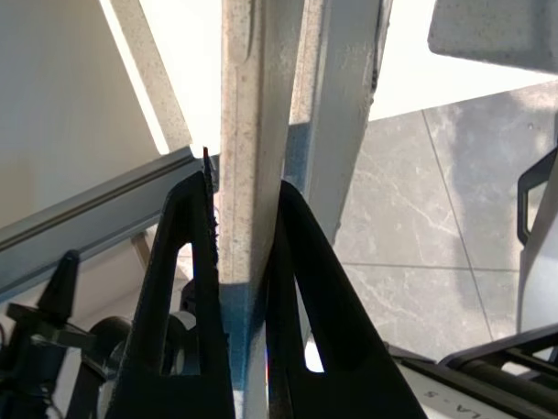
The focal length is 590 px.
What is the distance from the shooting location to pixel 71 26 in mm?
692

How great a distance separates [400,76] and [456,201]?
1.13m

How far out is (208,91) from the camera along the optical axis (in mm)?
721

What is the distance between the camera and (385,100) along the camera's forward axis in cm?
53.4

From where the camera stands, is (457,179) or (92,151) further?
(457,179)

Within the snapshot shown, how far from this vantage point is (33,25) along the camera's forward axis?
0.66m

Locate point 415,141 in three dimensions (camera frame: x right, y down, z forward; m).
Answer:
(0.341, -0.175, 1.607)

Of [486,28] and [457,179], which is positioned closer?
[486,28]

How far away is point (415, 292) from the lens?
5.867ft

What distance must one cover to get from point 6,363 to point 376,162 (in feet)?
4.29

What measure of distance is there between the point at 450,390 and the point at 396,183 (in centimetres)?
114.2

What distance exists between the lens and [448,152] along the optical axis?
1.55 m

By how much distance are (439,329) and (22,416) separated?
1.40 meters

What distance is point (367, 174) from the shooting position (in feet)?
5.80

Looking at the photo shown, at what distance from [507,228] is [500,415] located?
1.03 metres

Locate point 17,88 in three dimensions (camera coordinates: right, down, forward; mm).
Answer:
(-303, -141, 649)

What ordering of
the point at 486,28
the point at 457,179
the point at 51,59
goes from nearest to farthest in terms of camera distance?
the point at 486,28 → the point at 51,59 → the point at 457,179

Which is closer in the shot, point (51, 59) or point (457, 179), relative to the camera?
point (51, 59)

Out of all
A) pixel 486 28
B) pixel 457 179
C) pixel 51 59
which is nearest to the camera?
pixel 486 28

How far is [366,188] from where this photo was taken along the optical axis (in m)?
1.78

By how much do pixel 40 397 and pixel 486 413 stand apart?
0.43 m

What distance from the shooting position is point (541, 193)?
1.19m

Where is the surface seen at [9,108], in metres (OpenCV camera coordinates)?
(-0.311, -0.117, 0.644)
